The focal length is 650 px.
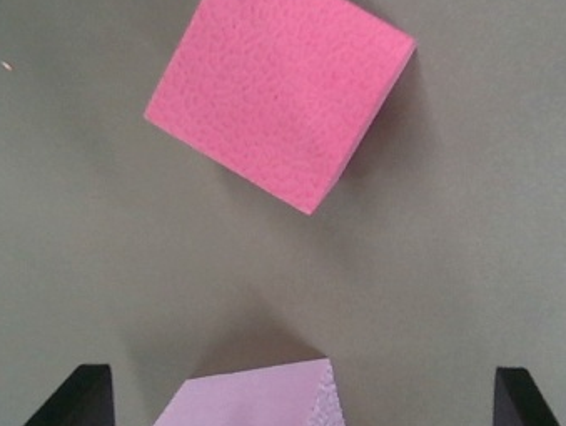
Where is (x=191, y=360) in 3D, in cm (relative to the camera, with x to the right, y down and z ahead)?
(-3.7, 6.1, 28.0)

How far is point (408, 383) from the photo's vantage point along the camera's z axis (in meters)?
0.262

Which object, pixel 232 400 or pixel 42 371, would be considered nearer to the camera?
pixel 232 400

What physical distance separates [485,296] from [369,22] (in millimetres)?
124

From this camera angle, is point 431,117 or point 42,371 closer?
point 431,117

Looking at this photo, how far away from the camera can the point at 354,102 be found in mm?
181

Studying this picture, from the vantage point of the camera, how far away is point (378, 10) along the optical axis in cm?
23.0

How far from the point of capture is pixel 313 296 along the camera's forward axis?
10.31 inches

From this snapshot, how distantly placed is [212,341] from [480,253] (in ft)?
0.377

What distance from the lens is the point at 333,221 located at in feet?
0.830

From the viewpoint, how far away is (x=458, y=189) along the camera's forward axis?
0.785ft

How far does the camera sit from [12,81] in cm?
26.8

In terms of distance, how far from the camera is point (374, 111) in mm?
187

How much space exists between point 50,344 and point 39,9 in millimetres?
141

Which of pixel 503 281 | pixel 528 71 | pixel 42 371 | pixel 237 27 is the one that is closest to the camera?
pixel 237 27

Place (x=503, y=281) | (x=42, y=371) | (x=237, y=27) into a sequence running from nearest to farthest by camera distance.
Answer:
1. (x=237, y=27)
2. (x=503, y=281)
3. (x=42, y=371)

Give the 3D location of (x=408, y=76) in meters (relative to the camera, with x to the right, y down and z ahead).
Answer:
(0.046, -0.051, 0.233)

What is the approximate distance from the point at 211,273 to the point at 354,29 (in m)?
0.129

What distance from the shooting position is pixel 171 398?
0.286 metres

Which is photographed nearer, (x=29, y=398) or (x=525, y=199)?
(x=525, y=199)

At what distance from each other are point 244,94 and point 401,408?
14.9cm

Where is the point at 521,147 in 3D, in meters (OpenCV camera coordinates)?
(0.088, -0.024, 0.231)

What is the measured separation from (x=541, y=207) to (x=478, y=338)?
0.187 feet
